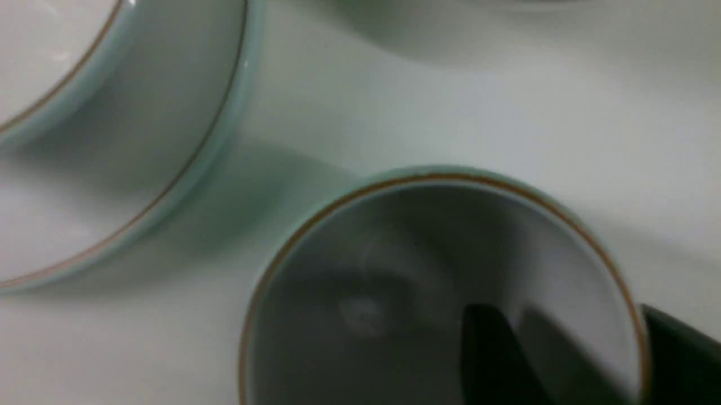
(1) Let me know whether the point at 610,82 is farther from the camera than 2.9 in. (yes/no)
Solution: Yes.
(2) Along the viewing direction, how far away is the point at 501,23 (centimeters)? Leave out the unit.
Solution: 17.0
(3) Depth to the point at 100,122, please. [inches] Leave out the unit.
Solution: 6.2
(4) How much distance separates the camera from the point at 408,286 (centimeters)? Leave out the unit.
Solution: 16.8
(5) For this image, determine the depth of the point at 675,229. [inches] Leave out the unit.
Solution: 6.8
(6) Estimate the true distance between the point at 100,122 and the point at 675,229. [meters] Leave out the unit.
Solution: 0.189
